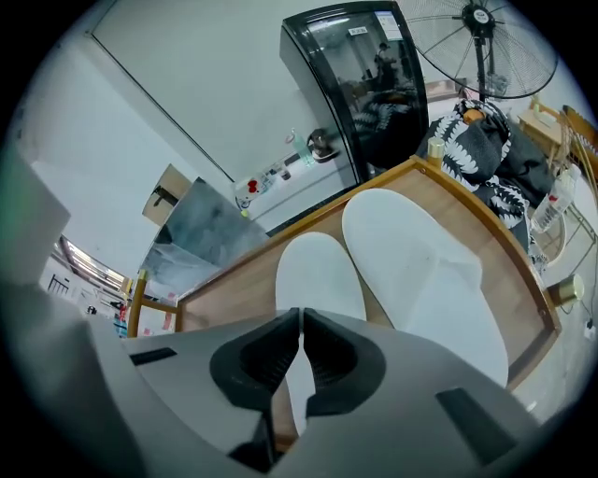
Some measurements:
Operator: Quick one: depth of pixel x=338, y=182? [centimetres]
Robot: I'd say 101.4 cm.
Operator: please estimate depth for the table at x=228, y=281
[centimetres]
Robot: Somewhere near 25.7 cm.
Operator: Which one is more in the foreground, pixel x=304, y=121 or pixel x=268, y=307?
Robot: Pixel x=268, y=307, I think.
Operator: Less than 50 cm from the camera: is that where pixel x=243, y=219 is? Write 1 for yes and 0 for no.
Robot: 0
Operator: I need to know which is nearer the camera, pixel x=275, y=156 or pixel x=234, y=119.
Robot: Going with pixel x=234, y=119.
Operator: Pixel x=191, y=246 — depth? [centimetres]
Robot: 53.6 cm or so.
